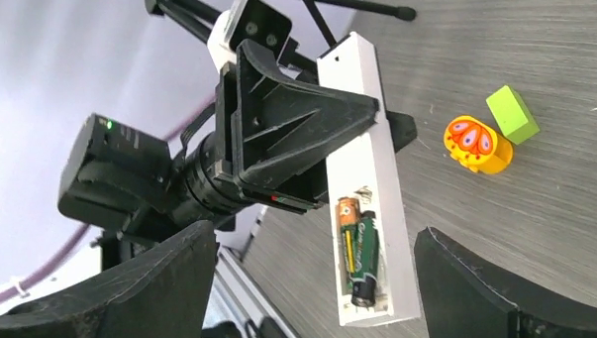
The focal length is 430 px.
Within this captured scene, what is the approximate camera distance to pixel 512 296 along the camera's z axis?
0.08m

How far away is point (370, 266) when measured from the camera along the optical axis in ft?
0.58

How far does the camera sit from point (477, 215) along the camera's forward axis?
1.347 ft

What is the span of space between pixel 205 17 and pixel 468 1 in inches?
12.16

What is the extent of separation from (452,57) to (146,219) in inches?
15.14

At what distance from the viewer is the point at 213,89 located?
0.71 m

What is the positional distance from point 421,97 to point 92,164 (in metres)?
0.38

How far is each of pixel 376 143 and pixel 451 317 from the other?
11.0 cm

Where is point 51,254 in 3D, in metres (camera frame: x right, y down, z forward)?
(-0.376, 0.131, 0.668)

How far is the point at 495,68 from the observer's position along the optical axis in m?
0.45

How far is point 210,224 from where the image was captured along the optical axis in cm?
14.7

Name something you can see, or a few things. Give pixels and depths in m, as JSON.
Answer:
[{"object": "white remote control", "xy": [383, 181], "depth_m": 0.195}]

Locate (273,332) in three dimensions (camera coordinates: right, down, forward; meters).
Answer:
(-0.034, 0.228, 0.589)

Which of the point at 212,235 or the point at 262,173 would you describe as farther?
the point at 262,173

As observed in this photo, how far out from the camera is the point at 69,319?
0.07m

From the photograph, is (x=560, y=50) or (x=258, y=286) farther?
(x=258, y=286)

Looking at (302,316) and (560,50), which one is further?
(302,316)

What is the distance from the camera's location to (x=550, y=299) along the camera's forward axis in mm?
79
